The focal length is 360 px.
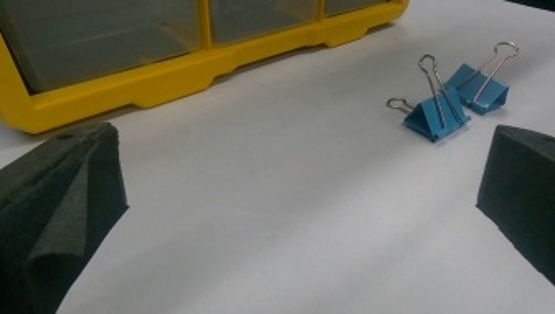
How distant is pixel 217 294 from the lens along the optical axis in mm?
146

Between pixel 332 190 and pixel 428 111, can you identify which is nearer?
pixel 332 190

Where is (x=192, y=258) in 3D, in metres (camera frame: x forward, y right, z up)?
(0.160, -0.038, -0.045)

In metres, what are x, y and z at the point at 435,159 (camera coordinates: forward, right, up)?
(0.224, 0.100, -0.002)

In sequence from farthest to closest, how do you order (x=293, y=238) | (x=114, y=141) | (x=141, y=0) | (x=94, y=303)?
(x=141, y=0), (x=293, y=238), (x=94, y=303), (x=114, y=141)

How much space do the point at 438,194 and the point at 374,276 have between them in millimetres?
72

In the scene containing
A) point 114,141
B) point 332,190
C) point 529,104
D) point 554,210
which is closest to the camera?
point 554,210

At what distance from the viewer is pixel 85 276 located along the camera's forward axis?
15.1 centimetres

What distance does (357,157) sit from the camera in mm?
223

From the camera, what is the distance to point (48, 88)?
0.214 metres

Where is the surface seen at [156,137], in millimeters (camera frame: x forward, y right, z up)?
(229, -77, 12)

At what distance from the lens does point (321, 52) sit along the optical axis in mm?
350

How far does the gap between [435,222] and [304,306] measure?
0.084 metres

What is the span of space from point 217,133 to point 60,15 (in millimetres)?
108

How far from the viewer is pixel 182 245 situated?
16.5 centimetres

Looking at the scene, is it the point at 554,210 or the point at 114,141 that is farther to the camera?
the point at 114,141

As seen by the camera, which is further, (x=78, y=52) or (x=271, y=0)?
(x=271, y=0)

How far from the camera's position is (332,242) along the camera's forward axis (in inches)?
6.70

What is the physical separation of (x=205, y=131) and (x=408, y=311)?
0.160m

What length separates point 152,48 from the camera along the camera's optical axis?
0.244m

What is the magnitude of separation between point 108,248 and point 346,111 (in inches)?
7.08

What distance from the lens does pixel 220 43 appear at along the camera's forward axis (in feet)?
0.911

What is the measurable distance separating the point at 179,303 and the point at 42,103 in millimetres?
147
